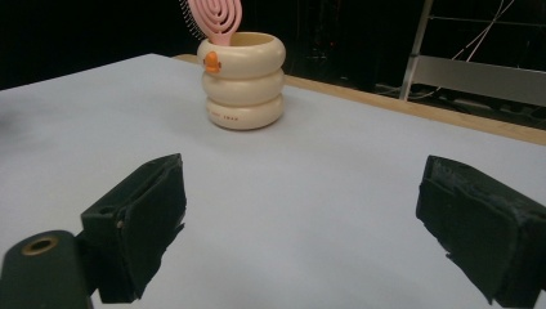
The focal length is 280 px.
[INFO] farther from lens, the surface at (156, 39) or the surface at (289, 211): the surface at (156, 39)
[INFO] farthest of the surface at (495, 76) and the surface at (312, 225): the surface at (495, 76)
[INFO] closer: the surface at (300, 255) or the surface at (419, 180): the surface at (300, 255)
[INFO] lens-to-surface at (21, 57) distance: 588 millimeters
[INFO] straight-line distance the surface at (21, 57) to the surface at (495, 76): 1793 millimeters
